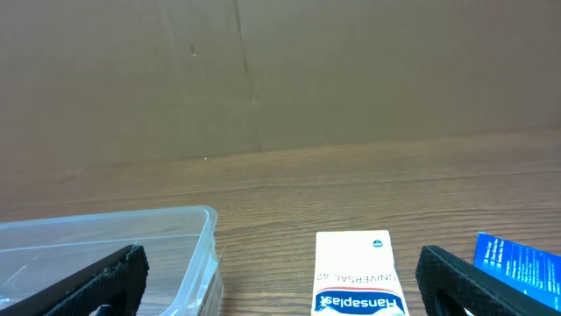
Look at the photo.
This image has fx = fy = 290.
- What move in the plane normal to the approach direction makes the tool tip face the blue box at (522, 266) head-on, in cm? Number only. Use signs: + is right and up.
= [22.5, -12.8]
- Give me the range from the camera to the blue box at (522, 266). (in cm) Number only.
= 26.0
- distance left right from fingers to the container at (49, 247), in cm? Number only. Count right as positive.
= -25.5
- remaining fingertip advance to the container at (49, 247), in cm? Number only.
= 16.9
